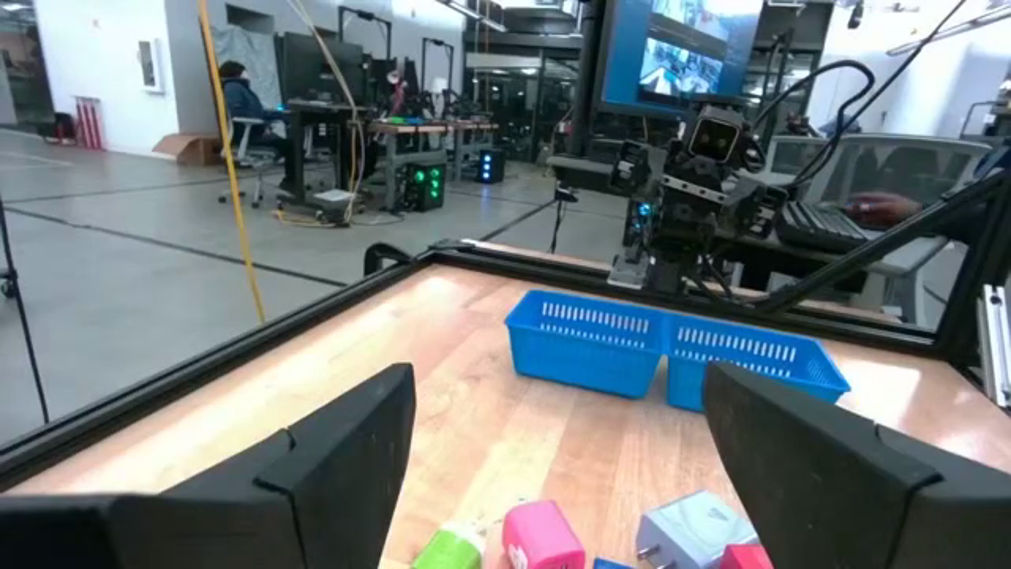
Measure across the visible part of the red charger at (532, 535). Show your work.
True size ~ 4.0 cm
Opposite edges: (503, 535), (574, 535)
Apparent size = 574 - 503 = 71 px
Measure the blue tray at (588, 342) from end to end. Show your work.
True size ~ 13.9 cm
Opposite edges: (508, 324), (659, 357)
Apparent size = sqrt((659 - 508)**2 + (357 - 324)**2) = 155 px
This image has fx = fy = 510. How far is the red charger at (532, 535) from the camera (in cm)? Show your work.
Distance from the camera = focal length * true size / apparent size = 510 * 4.0 / 71 = 28.7 cm
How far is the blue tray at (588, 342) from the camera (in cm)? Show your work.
Distance from the camera = focal length * true size / apparent size = 510 * 13.9 / 155 = 45.7 cm
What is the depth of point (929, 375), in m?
0.599
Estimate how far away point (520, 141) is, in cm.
567.3
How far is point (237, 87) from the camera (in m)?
4.506
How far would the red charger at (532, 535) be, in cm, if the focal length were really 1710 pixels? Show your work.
Distance from the camera = focal length * true size / apparent size = 1710 * 4.0 / 71 = 96.3 cm
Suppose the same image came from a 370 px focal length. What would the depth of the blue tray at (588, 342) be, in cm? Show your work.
Distance from the camera = focal length * true size / apparent size = 370 * 13.9 / 155 = 33.2 cm
